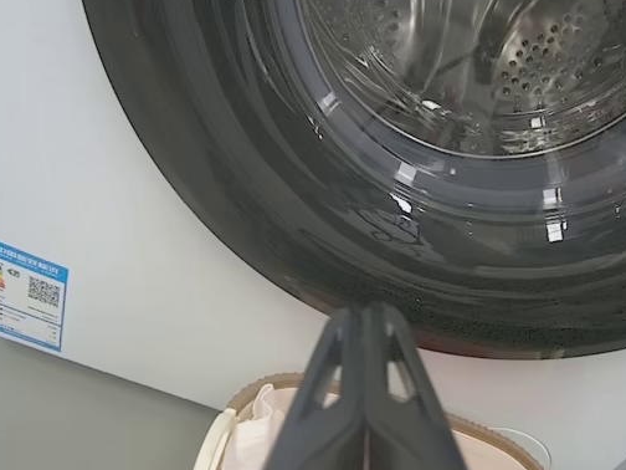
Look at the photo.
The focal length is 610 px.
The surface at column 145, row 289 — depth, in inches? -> I'd say 19.4 in.
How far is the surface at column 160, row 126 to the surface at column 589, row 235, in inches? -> My estimate is 10.6 in.
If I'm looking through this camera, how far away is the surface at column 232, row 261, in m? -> It's 0.456 m away.
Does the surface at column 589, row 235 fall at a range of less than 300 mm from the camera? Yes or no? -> No.
